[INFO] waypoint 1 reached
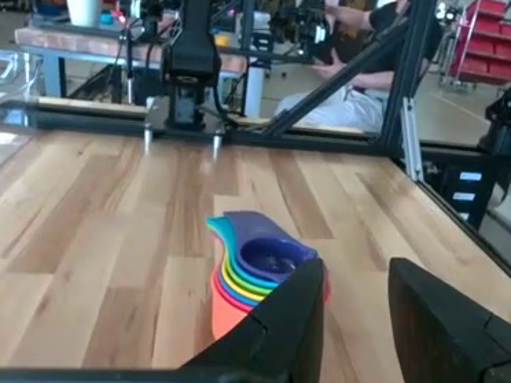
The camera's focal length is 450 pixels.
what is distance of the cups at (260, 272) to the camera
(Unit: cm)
The depth is 29.9 cm.
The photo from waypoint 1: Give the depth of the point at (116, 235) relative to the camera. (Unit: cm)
46.4 cm.
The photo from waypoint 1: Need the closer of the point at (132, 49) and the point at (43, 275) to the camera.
Pretty sure it's the point at (43, 275).
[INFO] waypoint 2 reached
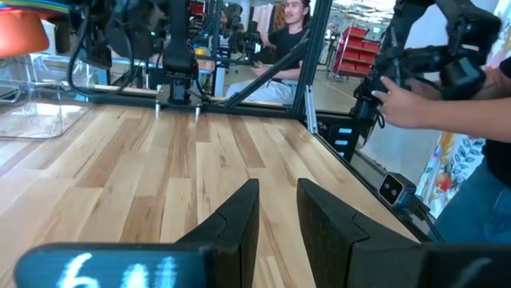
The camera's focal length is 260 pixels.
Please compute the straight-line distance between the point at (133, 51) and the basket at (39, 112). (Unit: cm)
That's roughly 35.6 cm.
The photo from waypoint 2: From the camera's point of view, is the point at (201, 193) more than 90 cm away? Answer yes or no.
No.
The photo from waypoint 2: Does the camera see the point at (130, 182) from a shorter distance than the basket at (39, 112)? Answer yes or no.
Yes.
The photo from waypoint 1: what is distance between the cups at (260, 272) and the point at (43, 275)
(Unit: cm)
About 20.4 cm.
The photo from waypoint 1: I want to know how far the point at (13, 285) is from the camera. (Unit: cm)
Somewhere near 38.2 cm.
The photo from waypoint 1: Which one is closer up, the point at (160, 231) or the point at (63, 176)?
I'd say the point at (160, 231).
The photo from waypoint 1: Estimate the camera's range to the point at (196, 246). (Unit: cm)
I'd say 45.9 cm.
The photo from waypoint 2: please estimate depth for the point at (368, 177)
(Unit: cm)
53.7 cm.
